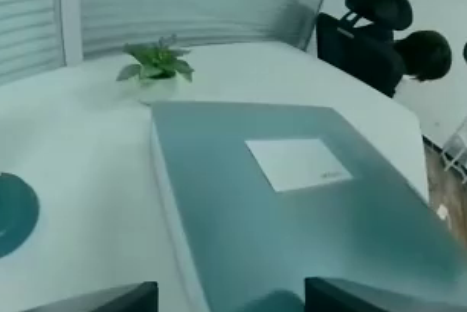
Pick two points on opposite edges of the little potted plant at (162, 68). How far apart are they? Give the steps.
Real size ≈ 8.5 cm
Edge pixels: (117, 78), (188, 63)
Size in pixels = sqrt((188 - 117)^2 + (78 - 63)^2) = 73 px
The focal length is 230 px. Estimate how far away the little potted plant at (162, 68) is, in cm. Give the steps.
Depth = focal length * real size / size in pixels = 230 * 8.5 / 73 = 26.8 cm
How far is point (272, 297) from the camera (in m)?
0.10
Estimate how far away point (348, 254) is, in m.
0.12
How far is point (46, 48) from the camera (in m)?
0.31
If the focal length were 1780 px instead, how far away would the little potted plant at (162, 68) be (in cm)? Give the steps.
Depth = focal length * real size / size in pixels = 1780 * 8.5 / 73 = 207.3 cm
